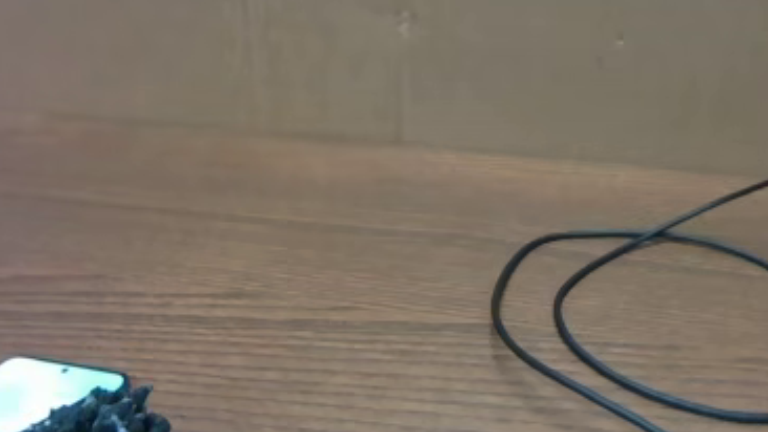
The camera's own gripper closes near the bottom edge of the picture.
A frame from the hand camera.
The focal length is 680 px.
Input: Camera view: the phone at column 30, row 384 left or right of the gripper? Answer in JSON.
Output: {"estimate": "left"}
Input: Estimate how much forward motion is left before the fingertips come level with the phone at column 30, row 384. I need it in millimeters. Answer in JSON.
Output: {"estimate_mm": 191}
